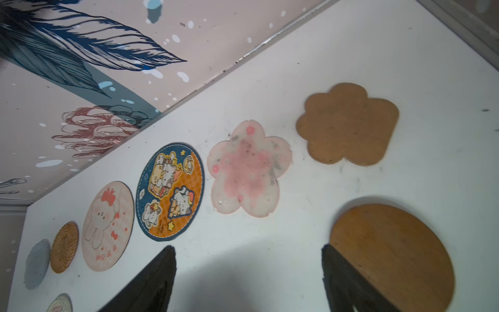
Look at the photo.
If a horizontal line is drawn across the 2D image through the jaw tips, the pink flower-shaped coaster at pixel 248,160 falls above it.
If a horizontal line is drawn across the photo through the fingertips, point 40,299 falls below it.
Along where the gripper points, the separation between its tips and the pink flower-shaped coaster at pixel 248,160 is 19.9 centimetres.
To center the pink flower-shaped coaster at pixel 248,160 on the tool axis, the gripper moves 0.1 centimetres left and 5.4 centimetres down.
